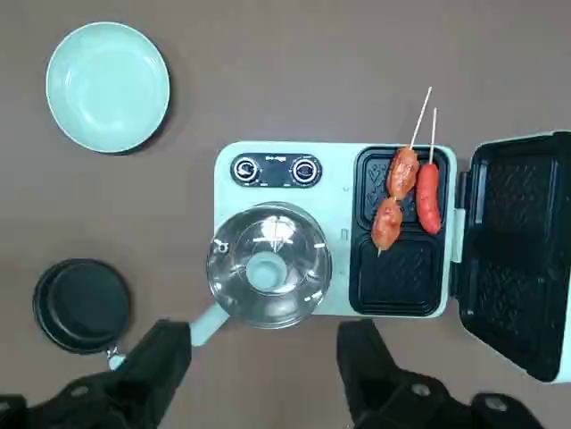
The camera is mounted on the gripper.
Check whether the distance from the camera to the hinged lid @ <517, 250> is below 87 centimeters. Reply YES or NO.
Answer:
YES
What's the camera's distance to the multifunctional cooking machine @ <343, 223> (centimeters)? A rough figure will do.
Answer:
51 centimeters.
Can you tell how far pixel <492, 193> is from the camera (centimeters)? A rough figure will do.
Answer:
About 43 centimeters.
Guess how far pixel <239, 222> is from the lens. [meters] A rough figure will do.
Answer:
Estimated at 0.42 meters.
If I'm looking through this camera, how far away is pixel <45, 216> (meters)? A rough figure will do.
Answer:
The depth is 0.58 meters.
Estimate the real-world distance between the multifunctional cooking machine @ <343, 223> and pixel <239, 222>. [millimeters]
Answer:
167 millimeters or so.
